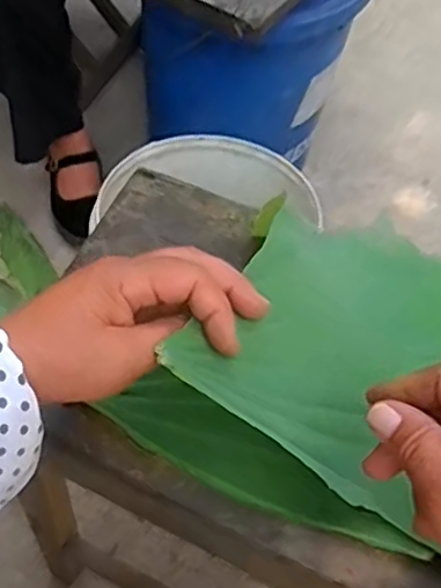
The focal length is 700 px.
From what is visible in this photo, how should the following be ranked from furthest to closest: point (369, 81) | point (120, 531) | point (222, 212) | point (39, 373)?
point (369, 81) → point (120, 531) → point (222, 212) → point (39, 373)

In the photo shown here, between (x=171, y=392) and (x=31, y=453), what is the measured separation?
0.13 meters

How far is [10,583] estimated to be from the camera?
827mm

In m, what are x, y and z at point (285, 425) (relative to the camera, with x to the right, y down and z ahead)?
(0.036, 0.075, 0.399)

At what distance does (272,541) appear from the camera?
423 millimetres

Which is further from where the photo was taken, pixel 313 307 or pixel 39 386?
pixel 313 307

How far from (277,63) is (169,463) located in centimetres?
69.0

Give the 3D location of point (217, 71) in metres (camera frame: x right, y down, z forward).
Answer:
(-0.011, -0.289, 1.005)

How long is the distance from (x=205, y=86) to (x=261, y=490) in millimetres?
712

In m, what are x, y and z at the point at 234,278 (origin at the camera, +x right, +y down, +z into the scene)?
(0.007, -0.007, 0.406)

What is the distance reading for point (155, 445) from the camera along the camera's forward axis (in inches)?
17.74

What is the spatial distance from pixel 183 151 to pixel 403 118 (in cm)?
60.5

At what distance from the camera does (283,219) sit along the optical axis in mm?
462

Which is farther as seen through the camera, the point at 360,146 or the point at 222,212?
the point at 360,146

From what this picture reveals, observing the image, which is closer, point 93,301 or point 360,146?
point 93,301

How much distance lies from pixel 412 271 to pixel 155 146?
0.50 m

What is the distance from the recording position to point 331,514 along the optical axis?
43.4cm

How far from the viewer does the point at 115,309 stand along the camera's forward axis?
36.3cm

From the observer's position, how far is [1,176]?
46.72 inches

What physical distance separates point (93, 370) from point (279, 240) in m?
0.16

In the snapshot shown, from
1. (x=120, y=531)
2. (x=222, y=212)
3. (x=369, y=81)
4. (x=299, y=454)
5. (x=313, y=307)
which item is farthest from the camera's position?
(x=369, y=81)

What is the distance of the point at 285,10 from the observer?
0.88m

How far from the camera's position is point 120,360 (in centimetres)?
35.5
